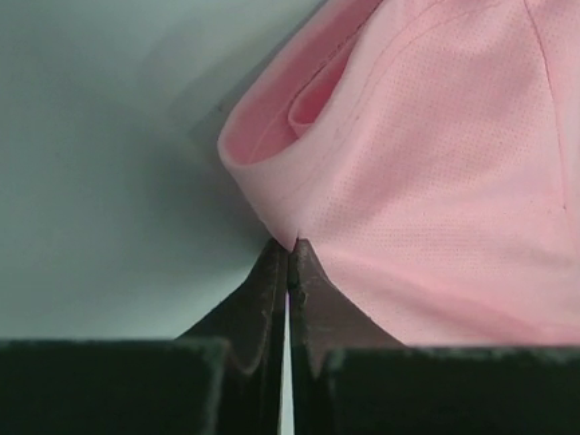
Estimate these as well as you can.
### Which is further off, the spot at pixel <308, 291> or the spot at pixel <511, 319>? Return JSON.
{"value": "spot at pixel <511, 319>"}

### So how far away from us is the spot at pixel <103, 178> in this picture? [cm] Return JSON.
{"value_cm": 11.5}

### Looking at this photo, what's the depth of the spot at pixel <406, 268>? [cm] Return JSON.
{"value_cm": 17.8}

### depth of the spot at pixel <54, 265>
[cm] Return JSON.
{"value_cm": 11.7}

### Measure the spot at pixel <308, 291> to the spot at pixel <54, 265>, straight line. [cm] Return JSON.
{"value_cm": 5.8}

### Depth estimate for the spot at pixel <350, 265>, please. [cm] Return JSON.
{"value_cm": 16.4}

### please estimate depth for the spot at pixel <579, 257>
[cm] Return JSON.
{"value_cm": 23.8}

